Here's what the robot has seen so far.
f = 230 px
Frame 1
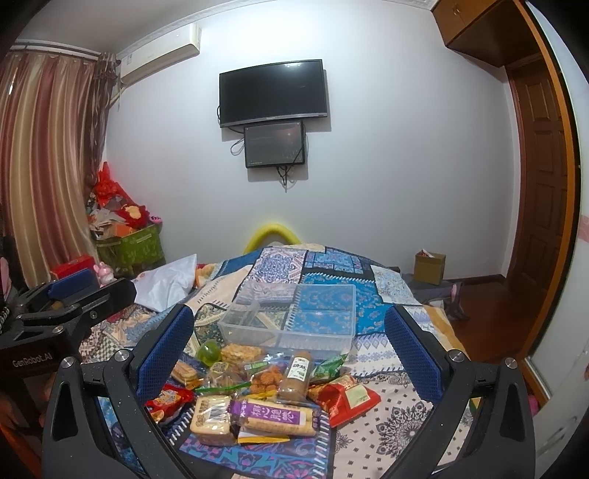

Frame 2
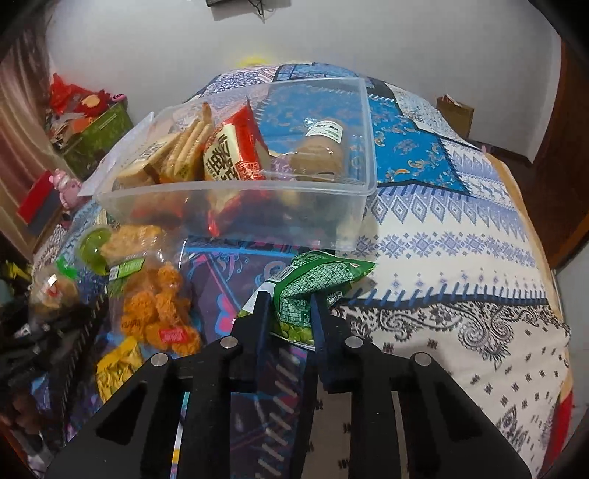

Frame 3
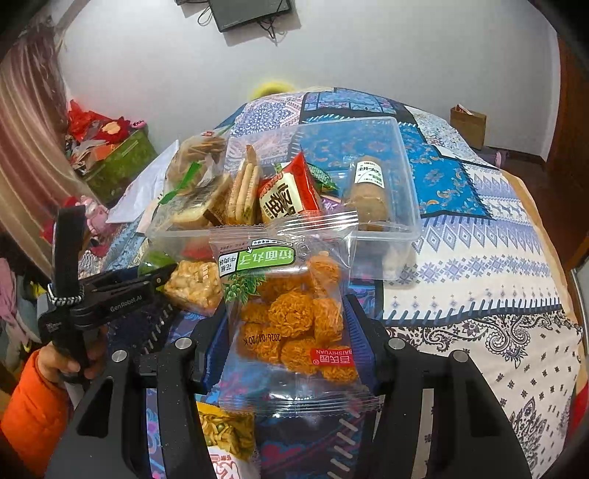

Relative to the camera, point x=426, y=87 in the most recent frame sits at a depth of 34.1 inches.
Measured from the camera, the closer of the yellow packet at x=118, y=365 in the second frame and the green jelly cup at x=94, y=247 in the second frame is the yellow packet.
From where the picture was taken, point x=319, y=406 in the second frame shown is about 3.8 inches away.
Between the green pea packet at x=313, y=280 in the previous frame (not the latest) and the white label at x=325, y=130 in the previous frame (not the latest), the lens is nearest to the green pea packet.
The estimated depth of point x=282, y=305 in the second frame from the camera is 4.4 inches.
